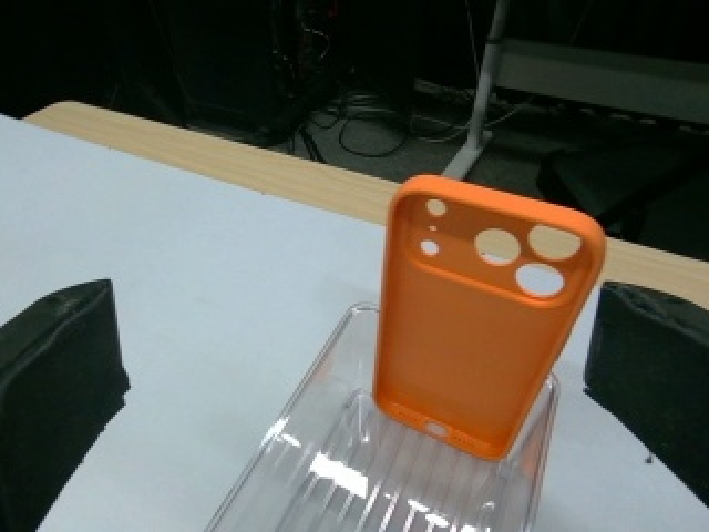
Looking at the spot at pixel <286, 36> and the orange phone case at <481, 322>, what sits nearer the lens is the orange phone case at <481, 322>.
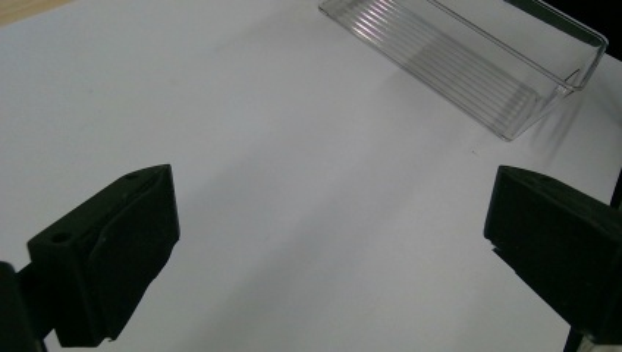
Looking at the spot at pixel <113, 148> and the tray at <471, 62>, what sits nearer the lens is the spot at pixel <113, 148>.
